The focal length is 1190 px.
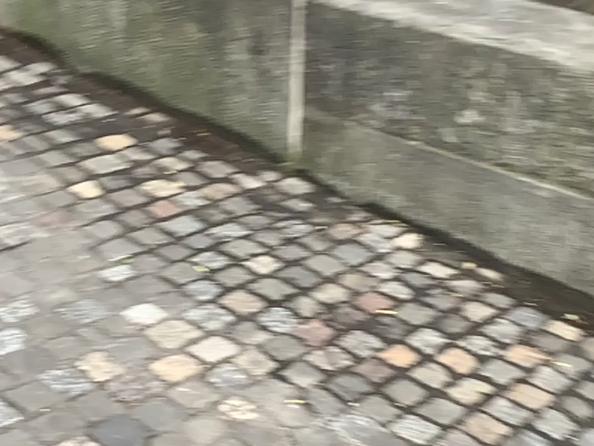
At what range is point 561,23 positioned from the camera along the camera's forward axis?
310 centimetres

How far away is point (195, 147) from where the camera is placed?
366 cm

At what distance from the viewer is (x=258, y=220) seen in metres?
3.29

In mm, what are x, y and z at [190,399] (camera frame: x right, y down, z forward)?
(-222, 371, 2499)

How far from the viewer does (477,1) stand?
10.8ft

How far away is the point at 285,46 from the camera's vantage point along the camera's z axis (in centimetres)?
344

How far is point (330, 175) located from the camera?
3.47 metres

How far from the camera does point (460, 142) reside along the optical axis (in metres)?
3.15

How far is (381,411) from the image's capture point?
8.31 feet

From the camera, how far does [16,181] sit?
3.34 meters

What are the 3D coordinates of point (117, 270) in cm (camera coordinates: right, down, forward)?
(-44, 12, 296)

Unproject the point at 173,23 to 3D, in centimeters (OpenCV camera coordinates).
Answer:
(-38, -61, 370)
